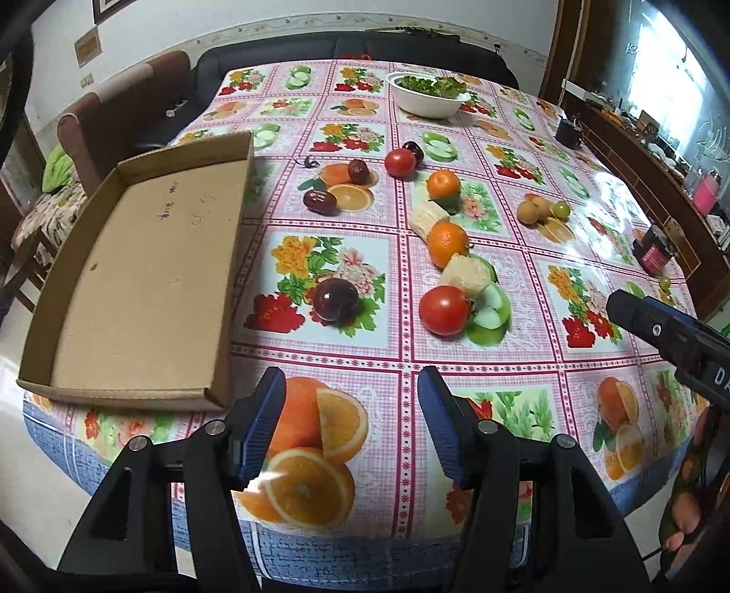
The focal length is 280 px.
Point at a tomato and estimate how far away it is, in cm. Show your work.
Location: (444, 310)
Edge pixels: (438, 335), (449, 286)
Span in pixels = sqrt((449 - 438)^2 + (335 - 286)^2) = 50 px
True span: about 3.1 cm
Depth = focal length * true span / span in pixels = 280 * 3.1 / 50 = 17.4 cm
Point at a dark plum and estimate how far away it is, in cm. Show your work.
Location: (336, 299)
Edge pixels: (311, 300), (359, 303)
Span in pixels = sqrt((359 - 311)^2 + (303 - 300)^2) = 48 px
True span: about 3.0 cm
Depth = focal length * true span / span in pixels = 280 * 3.0 / 48 = 17.5 cm
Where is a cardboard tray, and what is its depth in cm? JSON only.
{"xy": [137, 283], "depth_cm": 18.7}
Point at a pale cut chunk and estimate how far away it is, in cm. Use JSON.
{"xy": [466, 276], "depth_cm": 17.2}
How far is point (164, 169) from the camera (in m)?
0.27
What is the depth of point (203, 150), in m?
0.27
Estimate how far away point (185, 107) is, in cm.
110.0
